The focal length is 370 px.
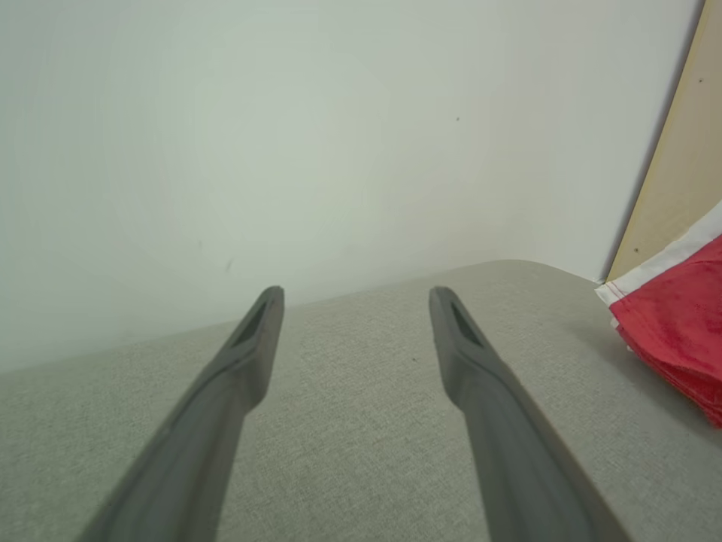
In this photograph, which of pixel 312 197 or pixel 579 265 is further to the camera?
pixel 579 265

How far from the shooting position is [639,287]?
31.5cm

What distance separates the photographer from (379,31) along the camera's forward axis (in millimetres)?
472

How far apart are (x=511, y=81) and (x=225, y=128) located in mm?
519

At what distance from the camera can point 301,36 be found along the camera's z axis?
415 mm

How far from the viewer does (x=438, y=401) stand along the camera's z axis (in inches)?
9.49

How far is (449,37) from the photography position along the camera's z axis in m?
0.542

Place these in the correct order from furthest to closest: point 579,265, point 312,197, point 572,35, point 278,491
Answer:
point 579,265 > point 572,35 > point 312,197 > point 278,491

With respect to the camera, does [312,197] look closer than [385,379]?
No

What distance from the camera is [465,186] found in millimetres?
657

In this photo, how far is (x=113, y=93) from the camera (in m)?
0.325

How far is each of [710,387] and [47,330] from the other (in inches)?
22.54

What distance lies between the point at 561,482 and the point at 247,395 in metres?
0.061

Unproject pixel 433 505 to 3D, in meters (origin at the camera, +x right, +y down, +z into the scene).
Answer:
(0.035, 0.115, 0.172)

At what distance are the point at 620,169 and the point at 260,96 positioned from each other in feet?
3.051

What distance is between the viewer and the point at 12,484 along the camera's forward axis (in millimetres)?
152

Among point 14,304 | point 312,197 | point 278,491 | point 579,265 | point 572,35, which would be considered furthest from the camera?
point 579,265

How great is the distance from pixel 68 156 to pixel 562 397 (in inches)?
18.29

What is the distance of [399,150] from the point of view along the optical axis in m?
0.546

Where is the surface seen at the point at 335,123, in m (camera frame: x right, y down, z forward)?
(-0.034, -0.190, 0.471)

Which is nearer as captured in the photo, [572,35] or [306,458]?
[306,458]

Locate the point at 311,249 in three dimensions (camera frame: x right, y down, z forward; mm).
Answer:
(-70, -30, 503)

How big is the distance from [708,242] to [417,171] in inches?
14.68
